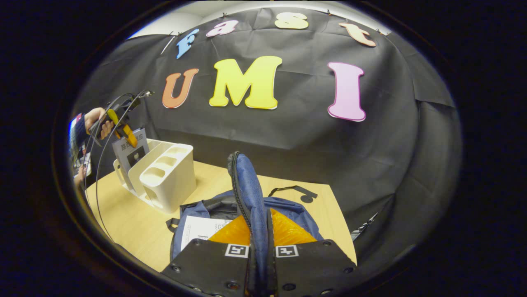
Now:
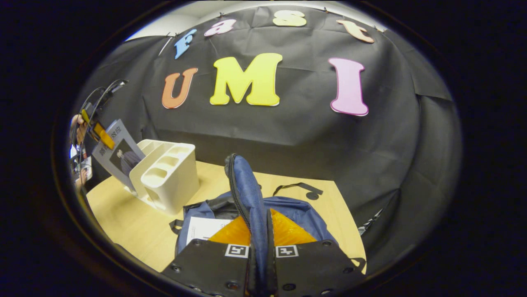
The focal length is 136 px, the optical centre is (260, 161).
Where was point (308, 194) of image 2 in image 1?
[302, 197]
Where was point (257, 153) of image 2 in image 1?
[253, 155]
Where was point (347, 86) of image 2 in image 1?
[345, 91]
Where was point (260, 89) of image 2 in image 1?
[258, 92]
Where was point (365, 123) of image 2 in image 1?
[362, 128]
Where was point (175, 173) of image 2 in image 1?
[173, 172]
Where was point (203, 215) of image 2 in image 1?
[199, 215]
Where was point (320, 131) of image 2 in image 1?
[317, 135]
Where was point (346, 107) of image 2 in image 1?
[343, 112]
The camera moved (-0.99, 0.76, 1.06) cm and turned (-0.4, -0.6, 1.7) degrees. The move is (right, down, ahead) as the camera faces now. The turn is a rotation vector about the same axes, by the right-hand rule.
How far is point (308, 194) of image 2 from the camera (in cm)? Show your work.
In image 1: (302, 197)
Lens distortion: too large to triangulate
Depth ≈ 50.9 cm
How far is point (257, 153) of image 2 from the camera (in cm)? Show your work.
In image 1: (253, 155)
Lens distortion: small
Corrected for the turn = (253, 155) rotated by (0.4, 0.6, -1.7) degrees = (254, 154)
Parallax in x = 254 - 257 = -3 px, too small to triangulate
Depth ≈ 62.3 cm
